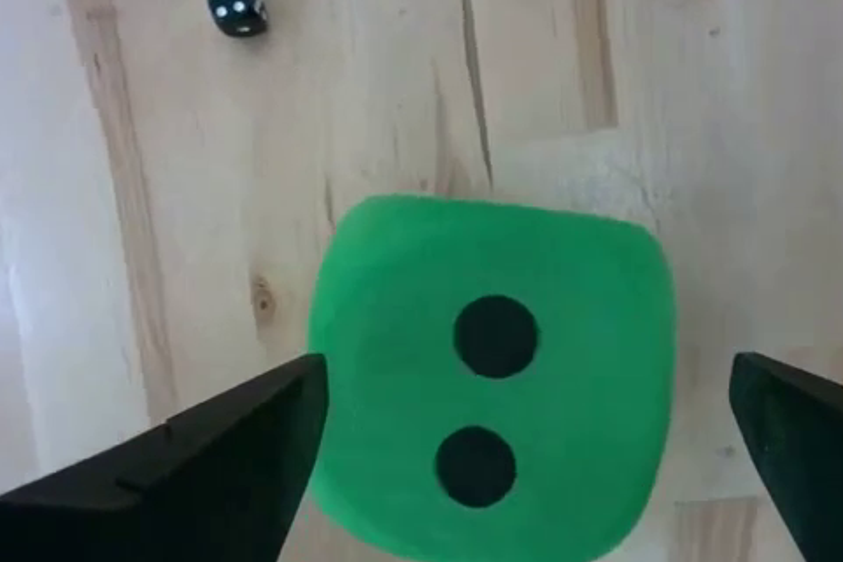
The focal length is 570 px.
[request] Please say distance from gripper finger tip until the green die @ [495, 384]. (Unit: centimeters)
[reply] 0.9 cm
